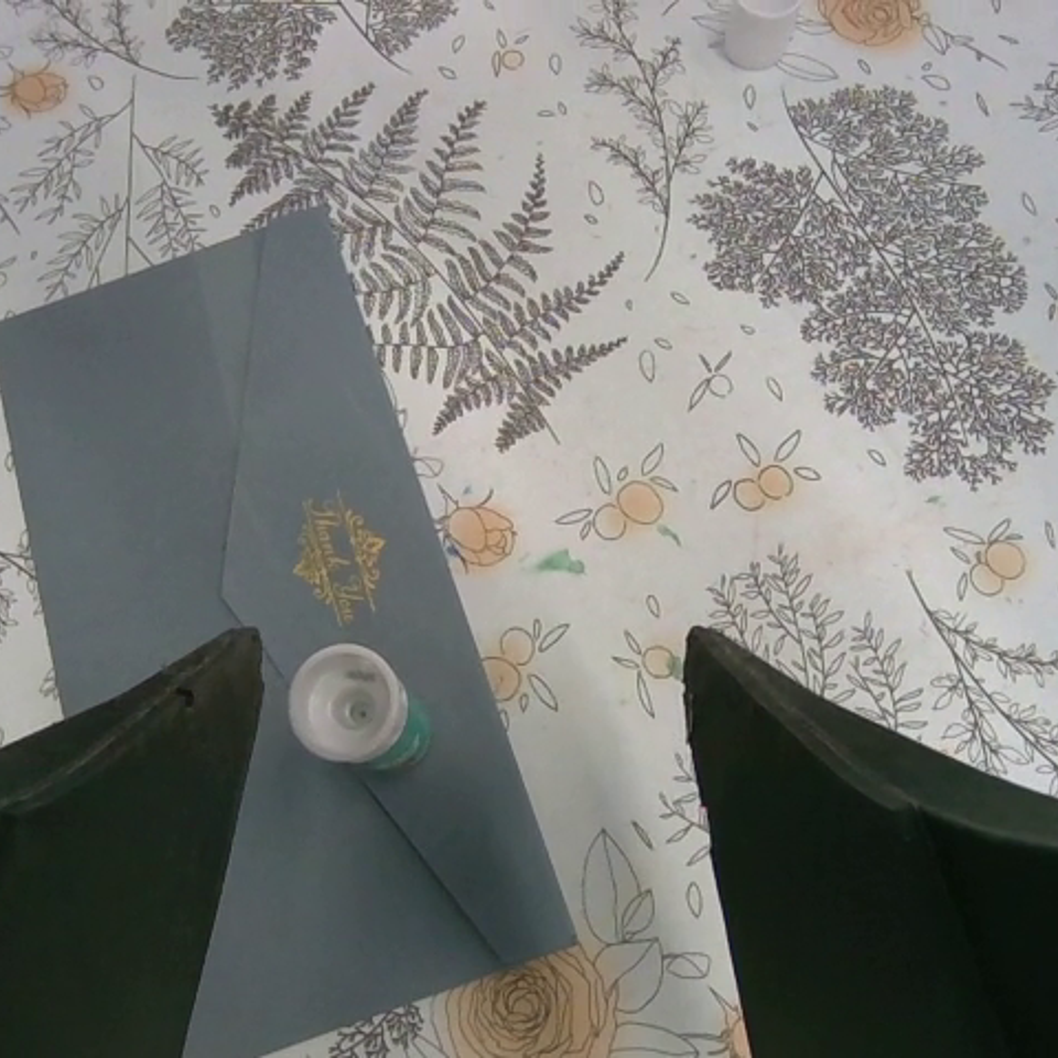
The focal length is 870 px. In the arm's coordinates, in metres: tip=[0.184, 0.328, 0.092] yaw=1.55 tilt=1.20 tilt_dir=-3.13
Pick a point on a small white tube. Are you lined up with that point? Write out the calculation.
Small white tube: at (770, 34)
Spot straight below the gripper: (498, 708)
Offset right in the image ~ 0.086 m
Offset up in the image ~ 0.199 m
Image right, in the arm's axes = (cos(yaw), sin(yaw)) = (cos(1.55), sin(1.55)) = (0.021, 1.000)
Image up, in the arm's axes = (-sin(yaw), cos(yaw)) = (-1.000, 0.021)
Move = offset right * image right + offset up * image up = 0.086 * (0.021, 1.000) + 0.199 * (-1.000, 0.021) = (-0.197, 0.090) m
Goal = tip + move = (0.184, 0.328) + (-0.197, 0.090) = (-0.013, 0.418) m
Length of the move = sqrt((-0.197)**2 + 0.090**2) = 0.217 m
Lined up (within 0.02 m)? 0.217 >= 0.02, so no
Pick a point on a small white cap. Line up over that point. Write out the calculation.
Small white cap: at (349, 706)
Spot straight below the gripper: (498, 708)
Offset right in the image ~ -0.021 m
Offset up in the image ~ -0.009 m
Image right, in the arm's axes = (cos(yaw), sin(yaw)) = (cos(1.55), sin(1.55)) = (0.021, 1.000)
Image up, in the arm's axes = (-sin(yaw), cos(yaw)) = (-1.000, 0.021)
Move = offset right * image right + offset up * image up = -0.021 * (0.021, 1.000) + (-0.009) * (-1.000, 0.021) = (0.009, -0.021) m
Goal = tip + move = (0.184, 0.328) + (0.009, -0.021) = (0.193, 0.307) m
Length of the move = sqrt(0.009**2 + (-0.021)**2) = 0.023 m
Lined up before the move (within 0.02 m)? 0.023 >= 0.02, so no
